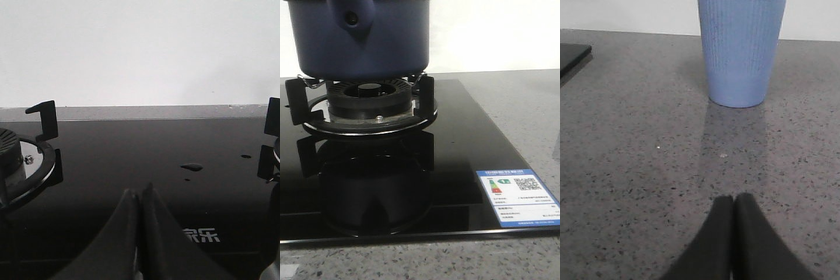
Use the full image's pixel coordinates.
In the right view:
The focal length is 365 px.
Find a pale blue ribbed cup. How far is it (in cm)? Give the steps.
Position in the image: (742, 40)
Edges: (701, 42), (777, 42)
Apparent size = 777 − 701 = 76 px
Actual size ≈ 6.6 cm
Depth = focal length × actual size ÷ apparent size = 365 × 6.6 ÷ 76 = 31.7 cm
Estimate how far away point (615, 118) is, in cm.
31.2
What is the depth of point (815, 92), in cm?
38.6
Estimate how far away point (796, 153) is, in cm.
27.7
